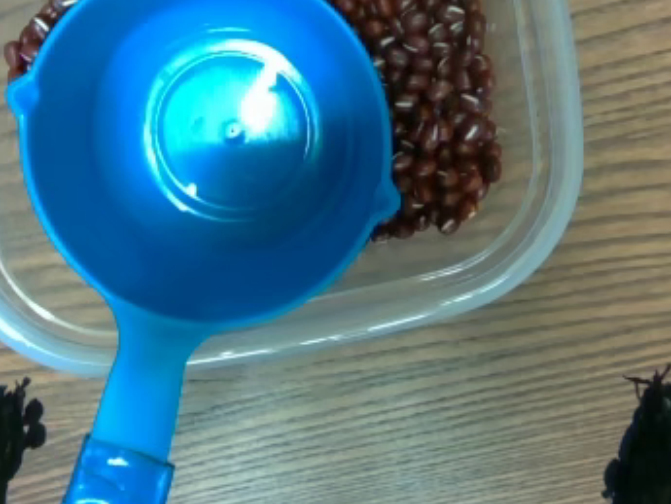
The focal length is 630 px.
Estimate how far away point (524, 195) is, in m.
0.223
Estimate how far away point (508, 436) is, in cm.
24.9
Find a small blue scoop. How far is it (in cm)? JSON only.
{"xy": [199, 100], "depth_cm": 18.1}
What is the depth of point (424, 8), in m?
0.169
